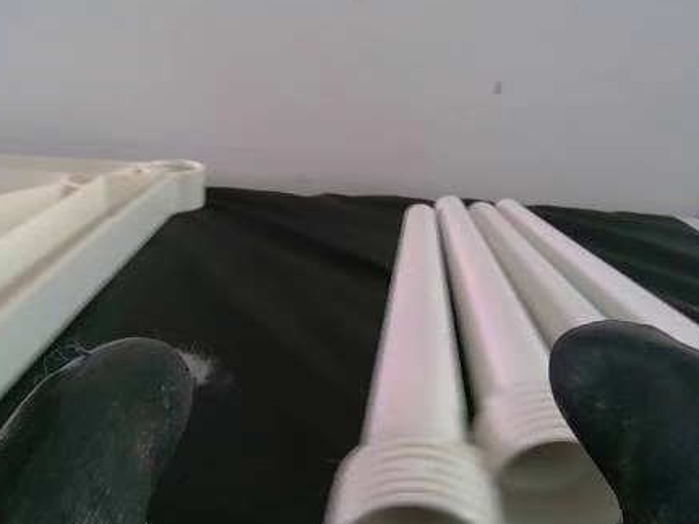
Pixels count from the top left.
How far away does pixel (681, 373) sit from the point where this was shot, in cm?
7.8 centimetres
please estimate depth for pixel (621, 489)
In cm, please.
8.0 centimetres
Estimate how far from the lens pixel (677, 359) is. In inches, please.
3.2 inches
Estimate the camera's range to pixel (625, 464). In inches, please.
3.1 inches
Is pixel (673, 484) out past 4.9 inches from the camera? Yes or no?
no
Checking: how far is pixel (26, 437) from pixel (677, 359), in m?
0.075 metres
